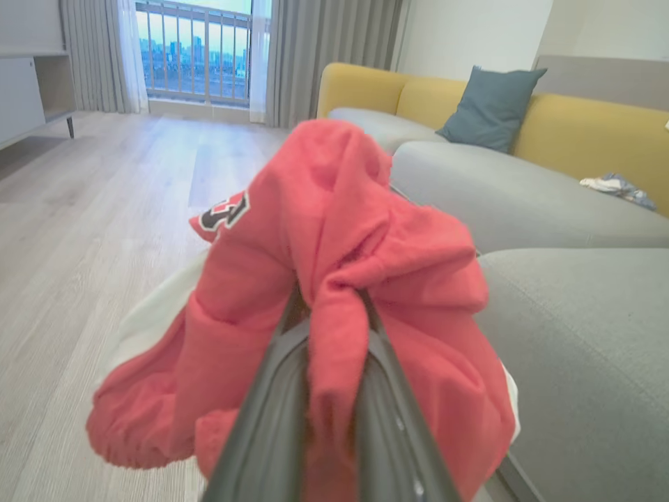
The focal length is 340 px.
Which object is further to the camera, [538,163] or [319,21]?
[319,21]

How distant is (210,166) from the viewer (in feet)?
6.52

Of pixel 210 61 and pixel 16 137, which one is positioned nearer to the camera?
pixel 16 137

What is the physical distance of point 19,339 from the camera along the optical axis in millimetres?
722

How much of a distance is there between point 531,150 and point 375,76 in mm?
1634

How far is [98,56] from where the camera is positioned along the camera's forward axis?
2.79 meters

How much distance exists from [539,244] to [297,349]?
106.6cm

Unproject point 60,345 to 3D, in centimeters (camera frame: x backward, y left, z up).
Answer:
(-72.8, 58.8, -20.3)

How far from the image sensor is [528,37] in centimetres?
209.8

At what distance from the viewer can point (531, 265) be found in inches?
22.74

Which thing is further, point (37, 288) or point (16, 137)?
point (16, 137)

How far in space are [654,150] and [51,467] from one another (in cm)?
185.8

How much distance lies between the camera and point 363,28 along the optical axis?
3.54 m

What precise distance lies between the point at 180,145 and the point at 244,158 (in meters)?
0.48

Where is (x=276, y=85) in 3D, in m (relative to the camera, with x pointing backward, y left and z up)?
(-3.500, 0.610, 1.720)

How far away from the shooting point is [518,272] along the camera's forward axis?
0.57 m

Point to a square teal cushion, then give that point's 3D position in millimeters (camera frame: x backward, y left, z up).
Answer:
[491,105], at (-1756, -825, 767)

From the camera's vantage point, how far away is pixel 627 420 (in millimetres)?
368
